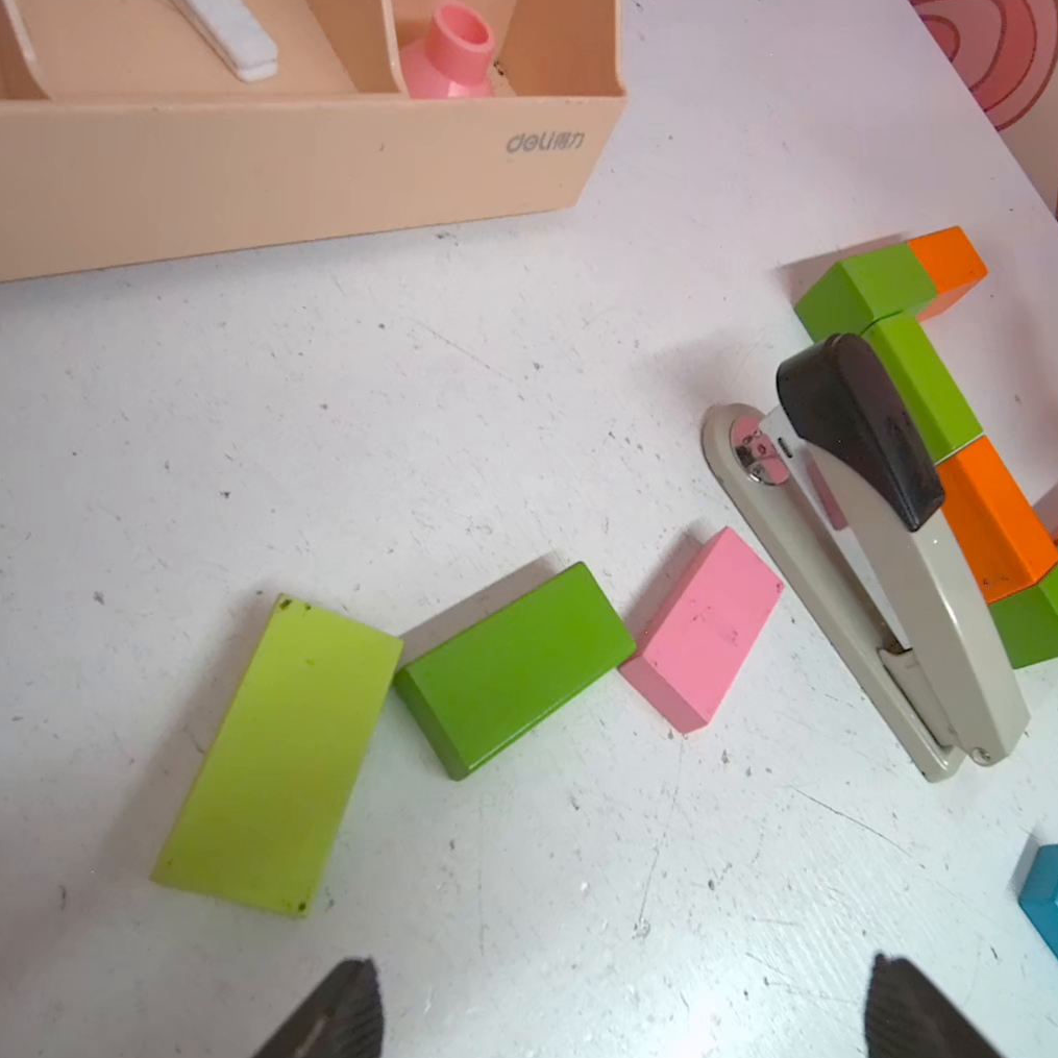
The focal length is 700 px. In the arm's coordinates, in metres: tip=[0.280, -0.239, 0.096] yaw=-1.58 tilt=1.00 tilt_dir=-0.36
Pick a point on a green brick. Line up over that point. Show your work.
Green brick: at (514, 666)
Spot straight below the gripper: (451, 985)
Offset right in the image ~ 0.004 m
Offset up in the image ~ 0.068 m
Image right, in the arm's axes = (cos(yaw), sin(yaw)) = (cos(-1.58), sin(-1.58)) = (-0.009, -1.000)
Image up, in the arm's axes = (-sin(yaw), cos(yaw)) = (1.000, -0.009)
Move = offset right * image right + offset up * image up = 0.004 * (-0.009, -1.000) + 0.068 * (1.000, -0.009) = (0.068, -0.005) m
Target = tip + move = (0.280, -0.239) + (0.068, -0.005) = (0.348, -0.244) m
Length of the move = sqrt(0.068**2 + (-0.005)**2) = 0.068 m
Lined up before the move (within 0.02 m)? 0.068 >= 0.02, so no
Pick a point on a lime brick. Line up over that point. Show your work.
Lime brick: at (279, 753)
Spot straight below the gripper: (451, 985)
Offset right in the image ~ -0.045 m
Offset up in the image ~ 0.042 m
Image right, in the arm's axes = (cos(yaw), sin(yaw)) = (cos(-1.58), sin(-1.58)) = (-0.009, -1.000)
Image up, in the arm's axes = (-sin(yaw), cos(yaw)) = (1.000, -0.009)
Move = offset right * image right + offset up * image up = -0.045 * (-0.009, -1.000) + 0.042 * (1.000, -0.009) = (0.042, 0.045) m
Target = tip + move = (0.280, -0.239) + (0.042, 0.045) = (0.322, -0.194) m
Length of the move = sqrt(0.042**2 + 0.045**2) = 0.062 m
Lined up before the move (within 0.02 m)? 0.062 >= 0.02, so no
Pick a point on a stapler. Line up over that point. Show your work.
Stapler: at (880, 550)
Spot straight below the gripper: (451, 985)
Offset right in the image ~ 0.119 m
Offset up in the image ~ 0.118 m
Image right, in the arm's axes = (cos(yaw), sin(yaw)) = (cos(-1.58), sin(-1.58)) = (-0.009, -1.000)
Image up, in the arm's axes = (-sin(yaw), cos(yaw)) = (1.000, -0.009)
Move = offset right * image right + offset up * image up = 0.119 * (-0.009, -1.000) + 0.118 * (1.000, -0.009) = (0.117, -0.120) m
Target = tip + move = (0.280, -0.239) + (0.117, -0.120) = (0.397, -0.359) m
Length of the move = sqrt(0.117**2 + (-0.120)**2) = 0.168 m
Lined up before the move (within 0.02 m)? 0.168 >= 0.02, so no
